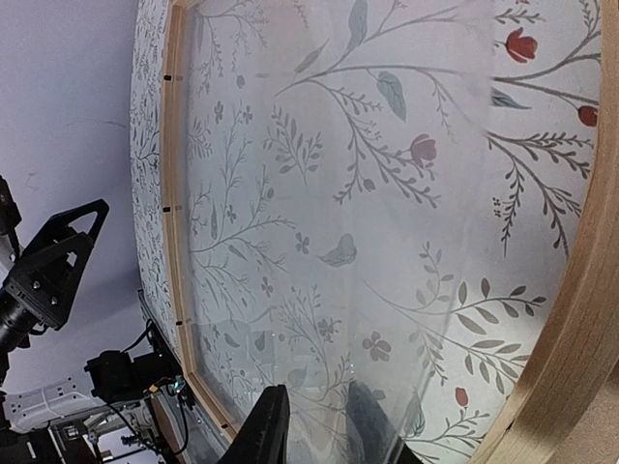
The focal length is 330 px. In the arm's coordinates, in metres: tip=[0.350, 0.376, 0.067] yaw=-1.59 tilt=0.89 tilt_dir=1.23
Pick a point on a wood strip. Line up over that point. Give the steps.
Wood strip: at (574, 357)
Going straight down, the gripper lands at: (419, 334)
Offset right in the picture ≈ 0.065 m
Offset up in the picture ≈ 0.023 m (as if seen from straight overhead; perspective puts the point's pixel below the landing spot)
Picture right, in the arm's axes = (cos(yaw), sin(yaw)) = (cos(-1.59), sin(-1.59)) = (-0.019, -1.000)
Picture up, in the arm's axes = (-sin(yaw), cos(yaw)) = (1.000, -0.019)
Move = offset right * picture right + offset up * picture up = 0.065 * (-0.019, -1.000) + 0.023 * (1.000, -0.019) = (0.022, -0.065) m
New position = tip + move = (0.350, 0.376) + (0.022, -0.065) = (0.372, 0.311) m
Length of the move = sqrt(0.022^2 + (-0.065)^2) = 0.069 m
Lined up before the move (within 0.02 m)? 0.069 >= 0.02, so no
